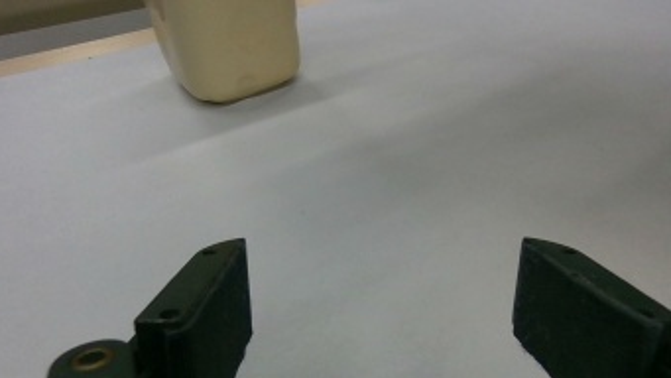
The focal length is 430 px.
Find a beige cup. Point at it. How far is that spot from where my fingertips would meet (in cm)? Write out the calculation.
Where the fingertips would meet: at (384, 265), depth ≈ 11.4 cm
Beige cup: at (227, 40), depth ≈ 26.1 cm
Ahead = object depth - fingertip depth = 26.1 - 11.4 = 14.7 cm
Right of the fingertips ≈ -8.4 cm
Down from the fingertips ≈ -12.8 cm
Straight-line distance = √(ahead² + right² + down²) = √(14.7² + (-8.4)² + (-12.8)²) = 21.2 cm
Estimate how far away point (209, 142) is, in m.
0.265
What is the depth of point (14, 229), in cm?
21.6
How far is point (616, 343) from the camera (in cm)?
7.2
